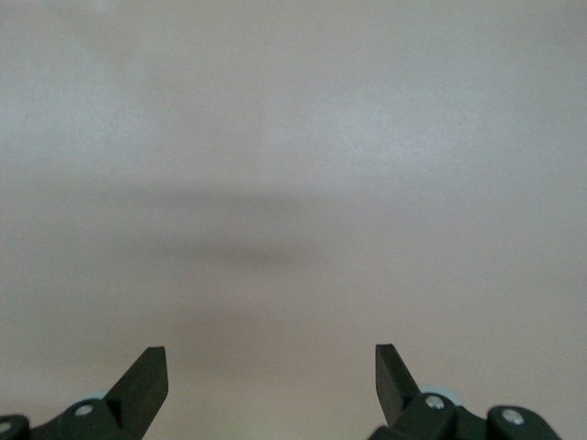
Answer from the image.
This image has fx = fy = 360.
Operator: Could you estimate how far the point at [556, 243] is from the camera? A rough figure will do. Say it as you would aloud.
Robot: five hundred sixty-six millimetres
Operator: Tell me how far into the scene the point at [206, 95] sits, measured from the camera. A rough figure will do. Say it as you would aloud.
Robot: five hundred seventy-eight millimetres
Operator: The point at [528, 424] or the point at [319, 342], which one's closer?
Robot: the point at [528, 424]
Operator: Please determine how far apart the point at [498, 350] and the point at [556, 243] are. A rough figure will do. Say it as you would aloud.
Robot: two hundred four millimetres
